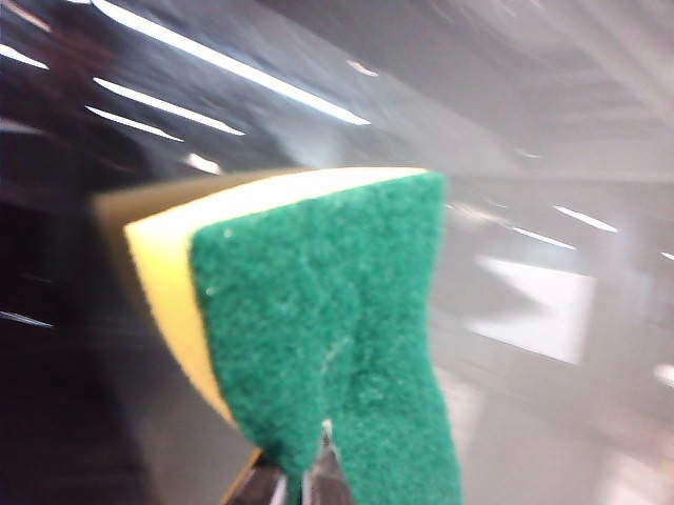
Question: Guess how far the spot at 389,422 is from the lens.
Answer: 10.4 centimeters.

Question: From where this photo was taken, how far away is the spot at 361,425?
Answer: 10.2 centimeters.

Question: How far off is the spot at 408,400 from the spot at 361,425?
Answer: 1.2 centimeters.

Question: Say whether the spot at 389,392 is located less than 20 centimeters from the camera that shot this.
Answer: Yes.

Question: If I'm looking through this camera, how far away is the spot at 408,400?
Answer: 10.5 centimeters.

